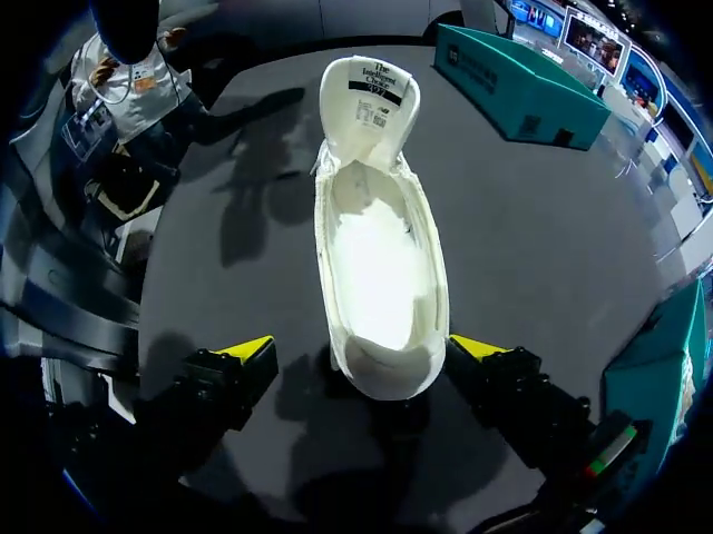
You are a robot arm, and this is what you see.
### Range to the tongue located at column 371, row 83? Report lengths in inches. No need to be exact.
~5 in

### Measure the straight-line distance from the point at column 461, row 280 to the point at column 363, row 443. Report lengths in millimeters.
~184 mm

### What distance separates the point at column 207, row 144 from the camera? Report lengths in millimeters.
~362 mm

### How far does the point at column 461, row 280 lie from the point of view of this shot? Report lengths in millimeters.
~222 mm

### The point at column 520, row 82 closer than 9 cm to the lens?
no

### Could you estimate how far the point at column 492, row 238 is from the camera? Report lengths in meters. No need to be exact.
~0.24 m

